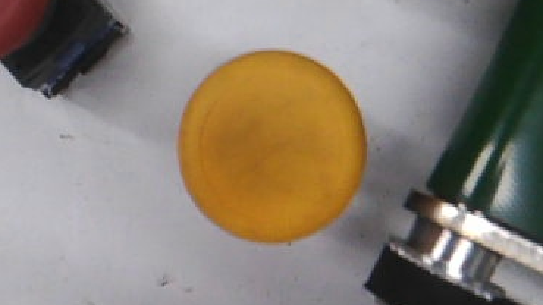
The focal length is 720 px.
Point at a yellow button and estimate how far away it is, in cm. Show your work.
Pixel: (272, 131)
Endpoints: (272, 52), (272, 241)
Apparent size = 241 − 52 = 189 px
Actual size ≈ 3.8 cm
Depth = focal length × actual size / apparent size = 720 × 3.8 / 189 = 14.5 cm
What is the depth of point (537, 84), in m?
0.144
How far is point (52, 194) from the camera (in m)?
0.223
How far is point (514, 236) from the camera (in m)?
0.147
